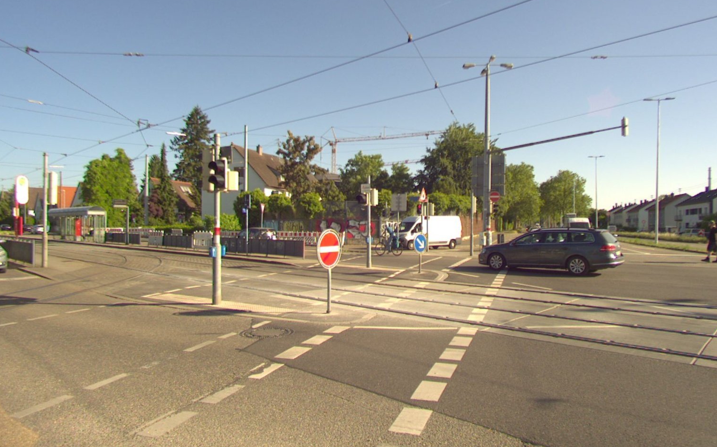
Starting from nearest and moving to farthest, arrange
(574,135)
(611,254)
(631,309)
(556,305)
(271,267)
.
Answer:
(631,309), (556,305), (611,254), (271,267), (574,135)

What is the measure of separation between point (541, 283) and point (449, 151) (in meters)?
47.2

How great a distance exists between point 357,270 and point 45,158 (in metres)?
11.8

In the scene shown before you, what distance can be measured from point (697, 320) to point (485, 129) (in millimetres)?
25383

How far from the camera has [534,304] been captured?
932 centimetres

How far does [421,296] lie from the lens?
10611 millimetres

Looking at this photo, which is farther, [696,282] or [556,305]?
[696,282]

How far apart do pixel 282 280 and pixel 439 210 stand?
2912 cm

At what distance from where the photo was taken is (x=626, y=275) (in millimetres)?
14722

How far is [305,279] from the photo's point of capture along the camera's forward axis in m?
14.1

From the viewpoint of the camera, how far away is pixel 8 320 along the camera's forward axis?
25.7 feet

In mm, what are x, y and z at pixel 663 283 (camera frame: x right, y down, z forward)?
(8236, 1578, 12708)

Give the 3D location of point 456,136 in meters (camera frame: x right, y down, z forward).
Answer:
(12.34, -10.66, 59.60)

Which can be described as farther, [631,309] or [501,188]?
[501,188]

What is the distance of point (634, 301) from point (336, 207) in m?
36.3

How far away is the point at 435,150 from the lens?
191ft

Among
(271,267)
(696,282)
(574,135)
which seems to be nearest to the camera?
(696,282)

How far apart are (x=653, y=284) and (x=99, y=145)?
22.4 metres

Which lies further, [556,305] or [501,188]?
[501,188]

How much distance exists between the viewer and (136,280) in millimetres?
13890

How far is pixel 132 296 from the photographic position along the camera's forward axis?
10.5 m

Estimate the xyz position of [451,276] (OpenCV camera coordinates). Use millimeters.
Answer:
(2916, 1612, 14733)

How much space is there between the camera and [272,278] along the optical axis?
47.1 feet
